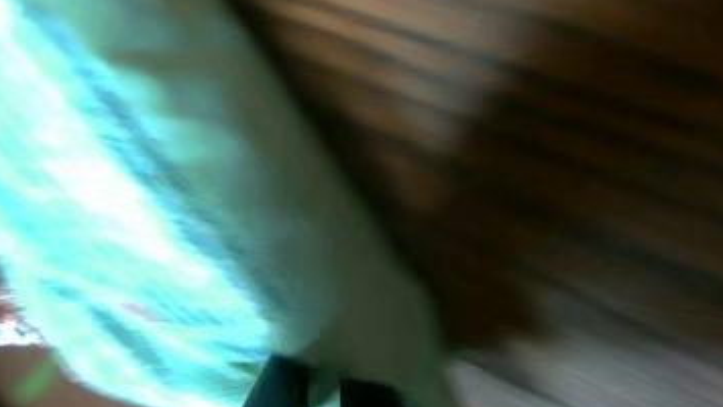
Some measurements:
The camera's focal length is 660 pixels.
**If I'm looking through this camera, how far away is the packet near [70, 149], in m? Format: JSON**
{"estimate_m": 0.075}

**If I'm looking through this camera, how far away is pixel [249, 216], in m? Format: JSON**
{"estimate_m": 0.077}

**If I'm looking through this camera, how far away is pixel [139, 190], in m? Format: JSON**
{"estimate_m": 0.075}

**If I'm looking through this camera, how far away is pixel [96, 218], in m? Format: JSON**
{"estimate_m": 0.082}

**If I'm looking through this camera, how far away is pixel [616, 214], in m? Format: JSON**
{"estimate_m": 0.066}

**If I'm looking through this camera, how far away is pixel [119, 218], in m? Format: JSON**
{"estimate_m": 0.080}

